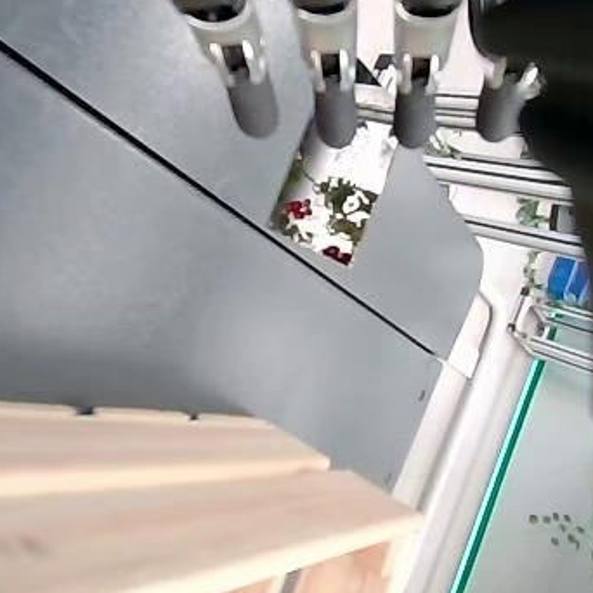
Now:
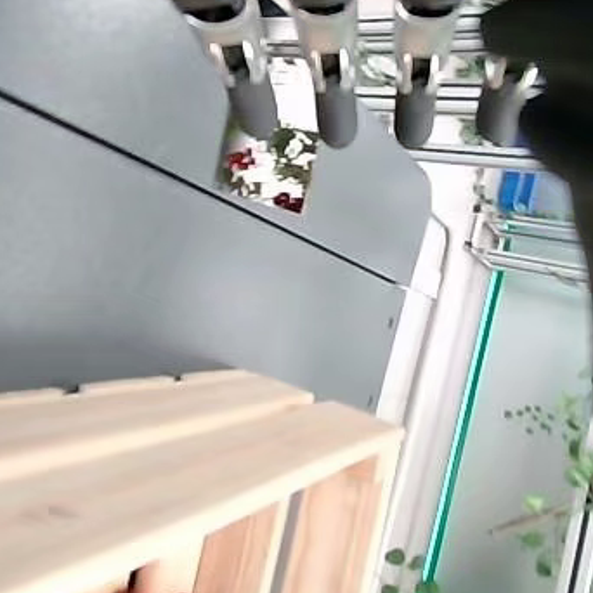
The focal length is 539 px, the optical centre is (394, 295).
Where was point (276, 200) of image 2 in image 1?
[325, 251]
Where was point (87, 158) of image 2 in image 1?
[153, 180]
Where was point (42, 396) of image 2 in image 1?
[53, 412]
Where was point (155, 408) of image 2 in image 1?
[165, 445]
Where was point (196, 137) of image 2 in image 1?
[258, 178]
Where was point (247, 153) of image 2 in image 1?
[305, 203]
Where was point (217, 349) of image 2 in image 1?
[243, 395]
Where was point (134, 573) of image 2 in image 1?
out of view
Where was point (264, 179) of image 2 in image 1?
[317, 231]
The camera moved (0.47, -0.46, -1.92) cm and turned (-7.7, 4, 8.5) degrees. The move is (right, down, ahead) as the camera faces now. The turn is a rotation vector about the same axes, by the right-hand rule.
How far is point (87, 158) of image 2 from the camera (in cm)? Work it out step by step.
Match in image 1: (153, 180)
Lens distortion: small
Without the rotation = (153, 180) rotated by (7.7, -4, -8.5) degrees = (76, 139)
Shift in y = 139 − 158 = -19 px
Pixels from centre = 139 − 295 = -156 px
Depth = (focal length × move down − pixels from centre × move ahead) / shift = (539 × (-0.46) − (-156) × (-1.92)) / (-19) = (-247.94 − 299.52) / (-19) = -547.46 / (-19) = 28.8 cm
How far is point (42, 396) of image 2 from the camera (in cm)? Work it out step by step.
Match in image 1: (53, 412)
Lens distortion: small
Without the rotation = (53, 412) rotated by (7.7, -4, -8.5) degrees = (25, 394)
Shift in x = 25 − 42 = -17 px
Pixels from centre = 25 − 394 = -369 px
Depth = (focal length × move right − pixels from centre × move ahead) / shift = (539 × 0.47 − (-369) × (-1.92)) / (-17) = (253.33 − 708.48) / (-17) = -455.15 / (-17) = 26.8 cm
